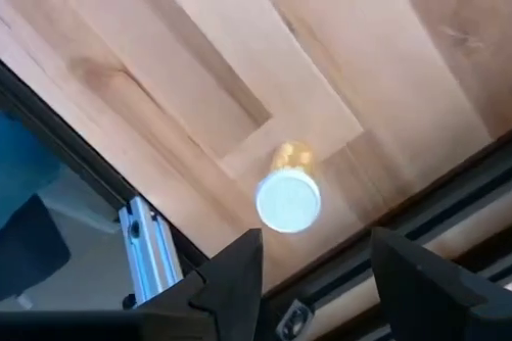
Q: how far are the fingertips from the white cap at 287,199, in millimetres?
It measures 35 mm.
